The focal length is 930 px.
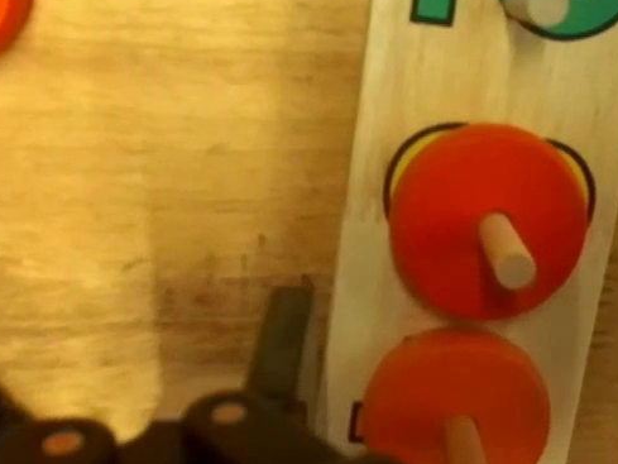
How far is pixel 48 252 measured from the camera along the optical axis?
0.631ft

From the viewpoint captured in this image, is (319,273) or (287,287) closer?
(287,287)

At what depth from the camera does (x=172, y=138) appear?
0.608 feet

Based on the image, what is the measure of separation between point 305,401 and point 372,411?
4.8cm

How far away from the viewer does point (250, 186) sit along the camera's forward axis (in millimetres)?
188

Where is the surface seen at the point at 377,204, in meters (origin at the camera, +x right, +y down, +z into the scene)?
(0.013, -0.005, 0.176)

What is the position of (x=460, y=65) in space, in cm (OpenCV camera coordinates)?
(2.8, -3.1, 16.8)

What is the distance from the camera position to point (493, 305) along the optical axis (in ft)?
0.56

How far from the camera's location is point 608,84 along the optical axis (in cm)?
17.0

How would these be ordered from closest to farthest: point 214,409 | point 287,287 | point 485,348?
point 214,409, point 287,287, point 485,348

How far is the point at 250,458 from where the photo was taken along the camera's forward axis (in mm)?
108

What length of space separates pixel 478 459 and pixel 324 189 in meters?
0.06

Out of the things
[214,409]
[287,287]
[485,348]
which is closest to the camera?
[214,409]

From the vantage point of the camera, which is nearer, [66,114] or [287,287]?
[287,287]

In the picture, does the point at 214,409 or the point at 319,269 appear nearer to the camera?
the point at 214,409

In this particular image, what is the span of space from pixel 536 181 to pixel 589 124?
0.02m

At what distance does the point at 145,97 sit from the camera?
0.600ft

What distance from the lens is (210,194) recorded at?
0.618 feet

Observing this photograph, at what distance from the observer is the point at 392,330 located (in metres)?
0.18

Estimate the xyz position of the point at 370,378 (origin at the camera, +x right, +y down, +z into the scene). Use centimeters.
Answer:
(1.2, 2.9, 18.4)

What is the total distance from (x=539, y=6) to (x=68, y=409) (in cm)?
12.8
